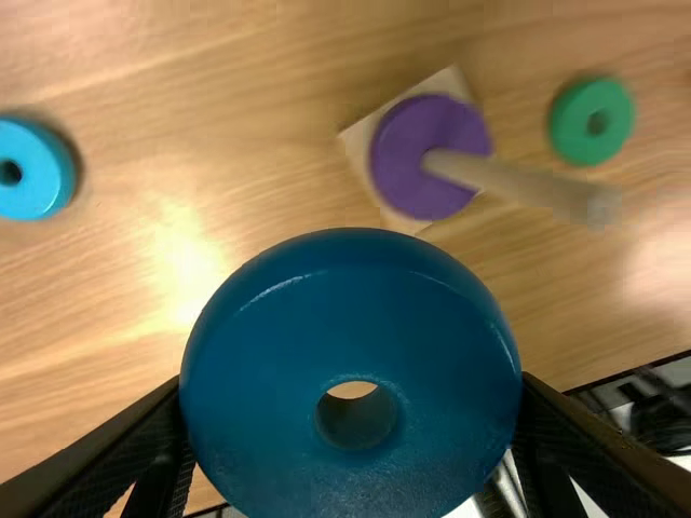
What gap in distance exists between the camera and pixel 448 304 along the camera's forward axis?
0.071 metres

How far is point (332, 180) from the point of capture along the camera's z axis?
0.955ft

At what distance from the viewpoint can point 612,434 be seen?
0.207 ft

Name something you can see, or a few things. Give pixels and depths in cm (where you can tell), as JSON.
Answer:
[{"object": "purple ring", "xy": [405, 162]}, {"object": "dark blue ring", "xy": [351, 345]}, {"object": "light blue ring", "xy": [32, 174]}, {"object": "peg", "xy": [518, 189], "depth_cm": 15.2}]

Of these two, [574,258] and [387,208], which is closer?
[387,208]

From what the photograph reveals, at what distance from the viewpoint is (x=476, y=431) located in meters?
0.079

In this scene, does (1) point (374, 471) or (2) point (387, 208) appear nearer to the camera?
(1) point (374, 471)

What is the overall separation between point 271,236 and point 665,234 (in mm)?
317

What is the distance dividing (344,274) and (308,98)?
0.756 ft

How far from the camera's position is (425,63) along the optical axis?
0.902 feet

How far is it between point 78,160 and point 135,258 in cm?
7.1

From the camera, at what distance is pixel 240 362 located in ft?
0.239

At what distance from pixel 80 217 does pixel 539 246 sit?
0.331 metres

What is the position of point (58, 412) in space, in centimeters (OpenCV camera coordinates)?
(-22.1, 11.9, 31.8)

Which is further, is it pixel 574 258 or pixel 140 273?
pixel 574 258

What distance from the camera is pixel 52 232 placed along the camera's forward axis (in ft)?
0.907

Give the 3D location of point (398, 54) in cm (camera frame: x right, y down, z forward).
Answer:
(3.2, -13.1, 27.1)

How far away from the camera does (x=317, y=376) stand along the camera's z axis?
0.243 feet
